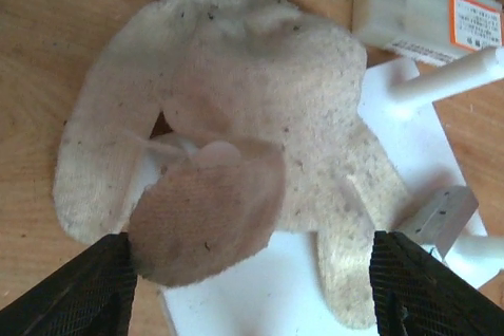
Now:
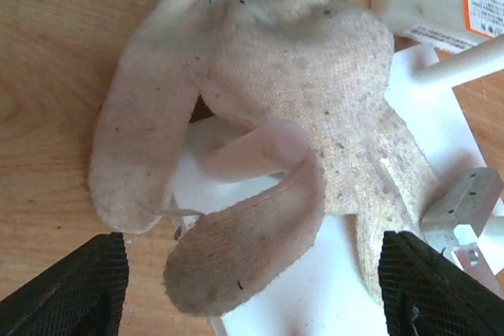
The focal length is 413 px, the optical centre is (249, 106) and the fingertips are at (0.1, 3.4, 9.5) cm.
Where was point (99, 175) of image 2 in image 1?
[63, 186]
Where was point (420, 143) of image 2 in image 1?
[394, 159]
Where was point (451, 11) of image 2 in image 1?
[435, 24]
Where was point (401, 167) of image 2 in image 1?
[370, 184]
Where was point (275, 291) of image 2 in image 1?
[232, 303]
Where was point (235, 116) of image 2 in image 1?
[194, 133]
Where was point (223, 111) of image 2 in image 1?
[181, 127]
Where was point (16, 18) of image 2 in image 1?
out of view
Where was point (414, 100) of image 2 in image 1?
[392, 115]
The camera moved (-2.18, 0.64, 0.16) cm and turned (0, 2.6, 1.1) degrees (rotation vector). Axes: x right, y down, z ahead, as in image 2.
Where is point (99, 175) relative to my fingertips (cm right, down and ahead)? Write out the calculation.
Same point in image 1: (63, 186)
Lens distortion: small
Without the rotation = (63, 186) rotated by (0, -2.6, -1.1) degrees = (42, 192)
Disparity in x = 42 - 99 = -57 px
Pixels from centre = 42 - 249 = -207 px
Depth = (focal length × move right - pixels from centre × move ahead) / disparity = (413 × (-2.18) - (-207) × 0.16) / (-57) = (-900.34 - (-33.12)) / (-57) = -867.22 / (-57) = 15.2 cm
Right of the camera = (x - centre x) × depth / focal length = (99 - 249) × 15.2 / 413 = -5.5 cm
Down from the camera = (y - centre y) × depth / focal length = (175 - 106) × 15.2 / 413 = 2.5 cm
From the fingertips = (right, down, depth) - fingertips = (-5.5, 2.5, 15.2) - (0.1, 3.4, 9.5) = (-5.6, -0.9, 5.7) cm
Between the fingers? no
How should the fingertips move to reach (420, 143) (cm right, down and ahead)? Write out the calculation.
Same point in image 1: (394, 159)
Lens distortion: small
Without the rotation = (394, 159) rotated by (0, -2.6, -1.1) degrees = (374, 156)
Disparity in x = 374 - 420 = -46 px
Pixels from centre = 374 - 249 = 125 px
Depth = (focal length × move right - pixels from centre × move ahead) / disparity = (413 × (-2.18) - 125 × 0.16) / (-46) = (-900.34 - 20) / (-46) = -920.34 / (-46) = 20.0 cm
Right of the camera = (x - centre x) × depth / focal length = (420 - 249) × 20.0 / 413 = 8.3 cm
Down from the camera = (y - centre y) × depth / focal length = (143 - 106) × 20.0 / 413 = 1.8 cm
From the fingertips = (right, down, depth) - fingertips = (8.3, 1.8, 20.0) - (0.1, 3.4, 9.5) = (8.2, -1.6, 10.5) cm
Between the fingers? no
